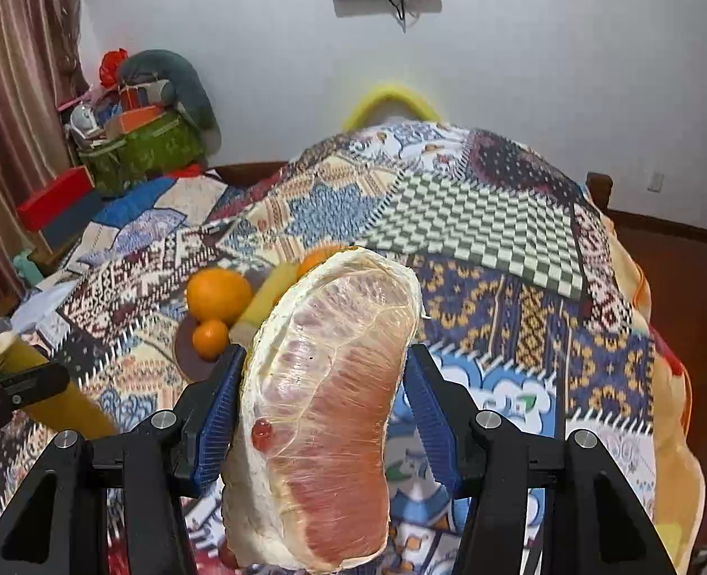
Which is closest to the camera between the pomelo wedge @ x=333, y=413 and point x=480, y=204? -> pomelo wedge @ x=333, y=413
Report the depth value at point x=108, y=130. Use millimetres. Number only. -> 1168
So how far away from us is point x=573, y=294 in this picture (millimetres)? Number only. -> 303
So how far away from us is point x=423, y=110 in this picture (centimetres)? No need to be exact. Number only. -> 122
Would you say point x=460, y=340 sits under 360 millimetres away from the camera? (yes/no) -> Yes.
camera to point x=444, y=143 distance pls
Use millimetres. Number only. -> 525
